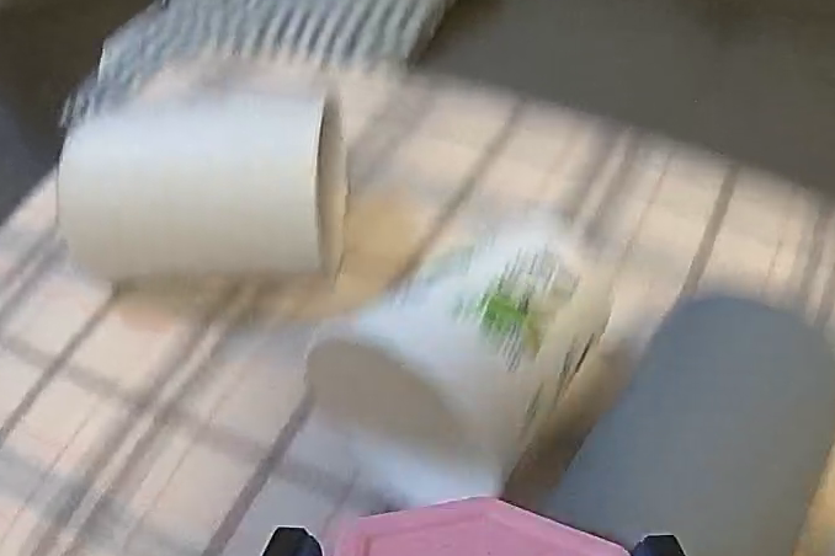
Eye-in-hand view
Which appears later when sweeping across the photo from right to left, the grey cylindrical cup seen at [712, 450] or the white cup seen at [439, 384]?
[A] the white cup
[B] the grey cylindrical cup
-> [A]
Sweeping your gaze from the left side of the picture, which of the white cup seen at [439, 384] or the grey cylindrical cup seen at [712, 450] would you notice earlier?
[A] the white cup
[B] the grey cylindrical cup
-> [A]
